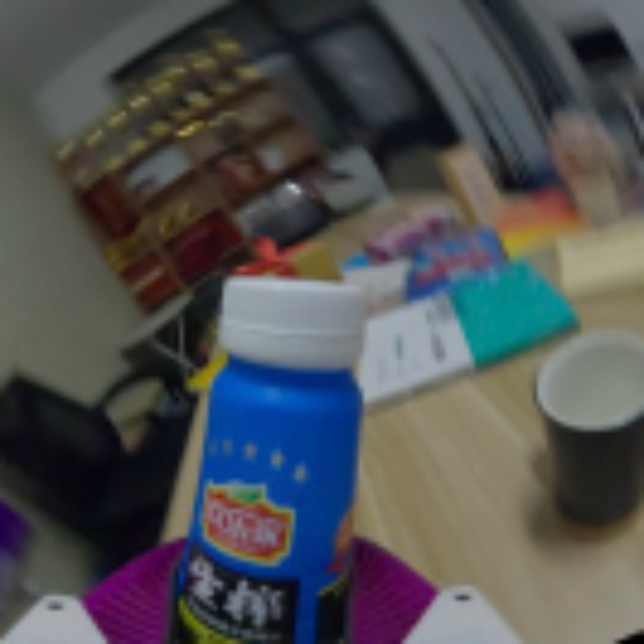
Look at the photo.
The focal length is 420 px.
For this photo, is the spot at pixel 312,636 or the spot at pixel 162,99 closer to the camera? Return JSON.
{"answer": "spot at pixel 312,636"}
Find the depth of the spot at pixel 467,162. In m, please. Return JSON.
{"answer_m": 0.81}
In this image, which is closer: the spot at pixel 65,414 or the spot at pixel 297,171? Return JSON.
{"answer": "spot at pixel 65,414"}
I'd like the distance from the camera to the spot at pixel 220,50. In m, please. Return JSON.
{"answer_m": 2.90}
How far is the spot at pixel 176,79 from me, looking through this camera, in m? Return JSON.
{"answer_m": 2.89}
